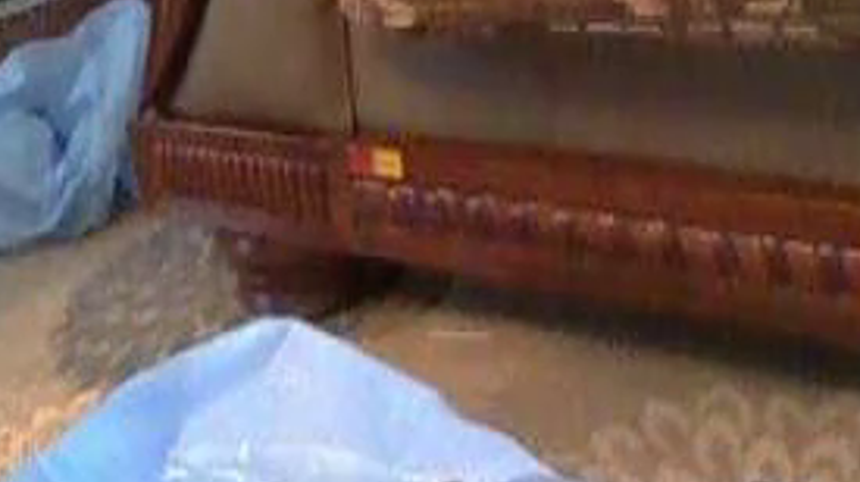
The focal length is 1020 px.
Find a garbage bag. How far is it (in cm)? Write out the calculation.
Position in the image: (20, 164)
Edges: (1, 59), (87, 230)
Size in the image = √((87 - 1)² + (230 - 59)²) = 191 px
Physical size ≈ 21.4 cm
Depth = focal length × physical size / size in the image = 1020 × 21.4 / 191 = 114.3 cm
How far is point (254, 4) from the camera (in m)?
0.86
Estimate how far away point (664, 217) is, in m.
0.75
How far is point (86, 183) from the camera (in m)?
1.17
